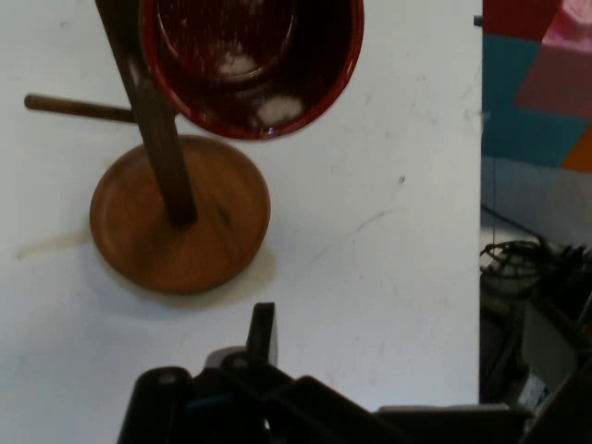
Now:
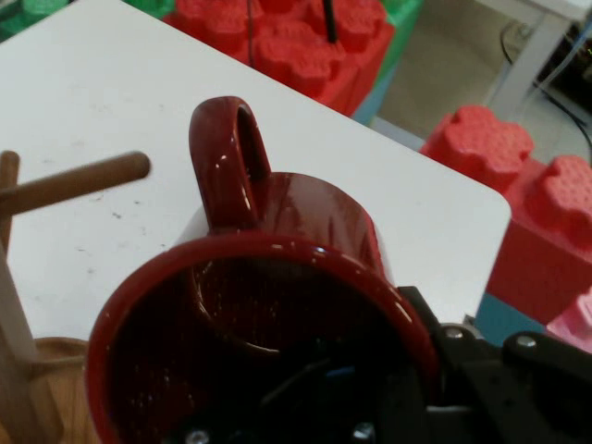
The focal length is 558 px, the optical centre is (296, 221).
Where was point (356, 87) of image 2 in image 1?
out of view
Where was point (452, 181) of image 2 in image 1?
out of view
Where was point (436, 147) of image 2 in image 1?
out of view
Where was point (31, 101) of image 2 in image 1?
out of view
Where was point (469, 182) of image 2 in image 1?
out of view
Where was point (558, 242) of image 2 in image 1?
out of view
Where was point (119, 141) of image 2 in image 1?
out of view
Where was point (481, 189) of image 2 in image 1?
out of view
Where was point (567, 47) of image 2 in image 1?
out of view
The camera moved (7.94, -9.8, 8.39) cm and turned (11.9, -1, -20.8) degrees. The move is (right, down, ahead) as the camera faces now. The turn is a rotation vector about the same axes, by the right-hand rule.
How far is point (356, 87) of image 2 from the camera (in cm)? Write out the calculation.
Same point in image 1: out of view, so can't triangulate
Depth ≈ 95.6 cm
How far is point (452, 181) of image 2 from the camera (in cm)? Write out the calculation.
Same point in image 1: out of view, so can't triangulate
Depth ≈ 65.3 cm
